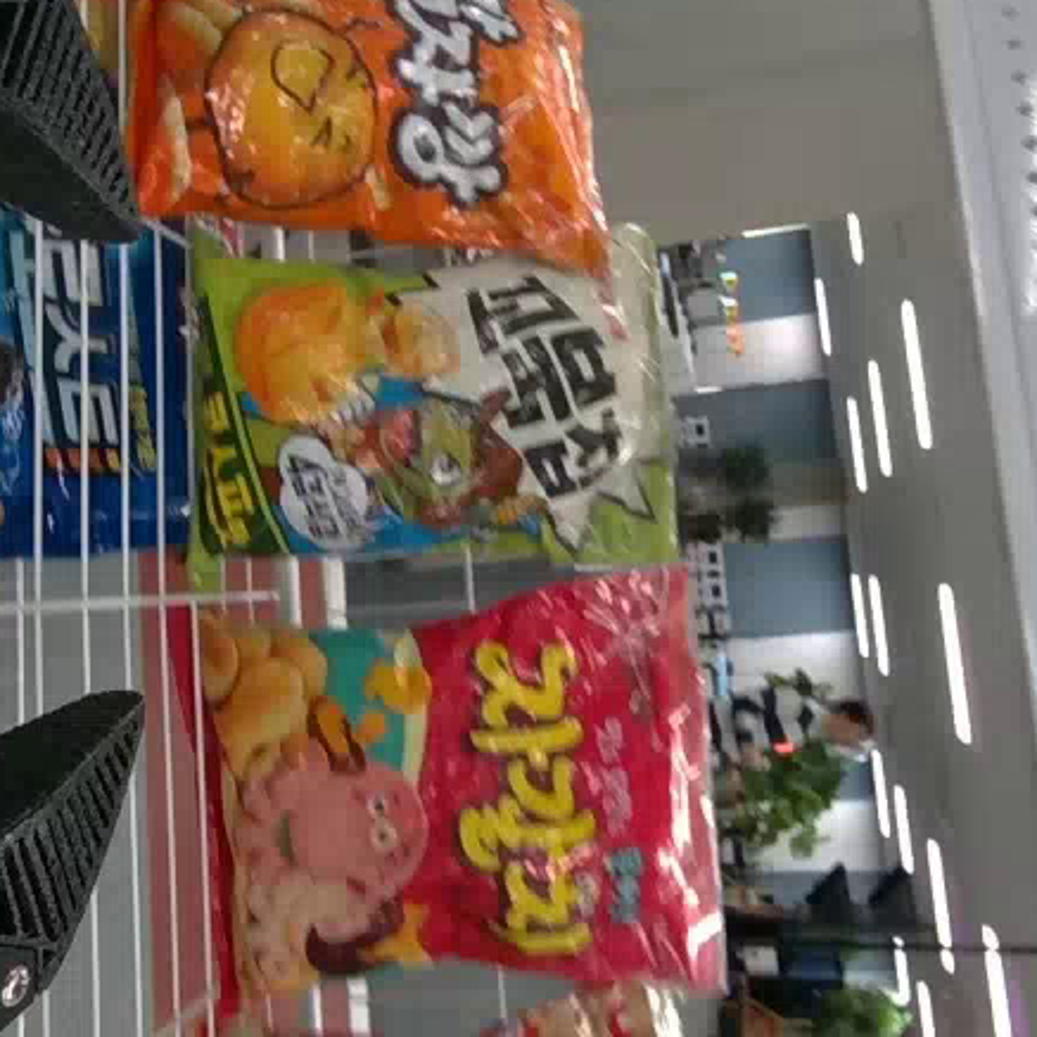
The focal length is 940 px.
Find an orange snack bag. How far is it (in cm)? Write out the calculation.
Location: (333, 86)
Endpoints: (136, 54), (590, 116)
Size in pixels = √((590 - 136)² + (116 - 54)²) = 458 px
Physical size ≈ 20.7 cm
Distance = focal length · physical size / size in pixels = 940 · 20.7 / 458 = 42.5 cm
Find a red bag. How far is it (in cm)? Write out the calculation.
Location: (480, 786)
Endpoints: (449, 619), (471, 960)
Size in pixels = √((471 - 449)² + (960 - 619)²) = 342 px
Physical size ≈ 13.6 cm
Distance = focal length · physical size / size in pixels = 940 · 13.6 / 342 = 37.4 cm
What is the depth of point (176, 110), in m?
0.376
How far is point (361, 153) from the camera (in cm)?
40.9
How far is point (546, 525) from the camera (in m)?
0.420
